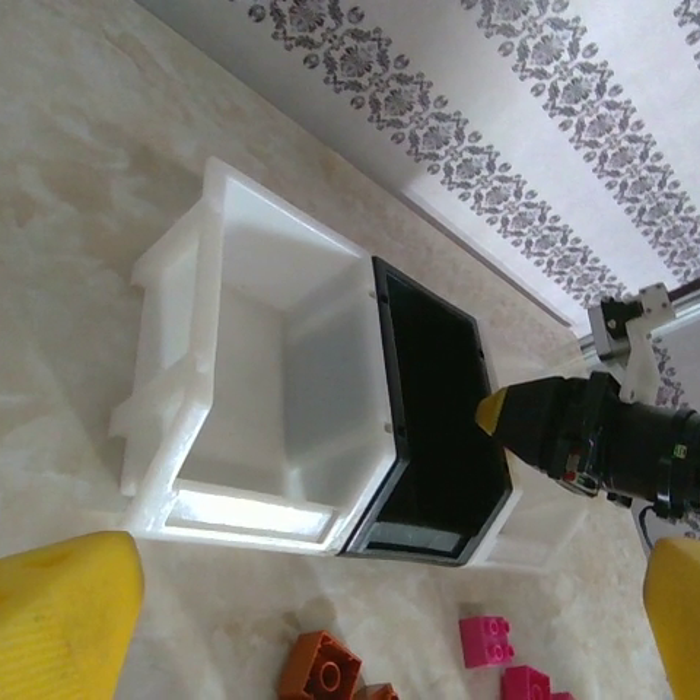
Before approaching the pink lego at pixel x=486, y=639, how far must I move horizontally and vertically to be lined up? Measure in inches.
2.6 inches to the right and 11.1 inches down

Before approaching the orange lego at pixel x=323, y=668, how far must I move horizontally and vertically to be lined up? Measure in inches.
1.3 inches to the left and 7.6 inches down

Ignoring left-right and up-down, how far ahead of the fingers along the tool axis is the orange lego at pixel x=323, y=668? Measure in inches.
4.6 inches

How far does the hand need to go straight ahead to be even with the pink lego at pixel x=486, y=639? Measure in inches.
7.9 inches

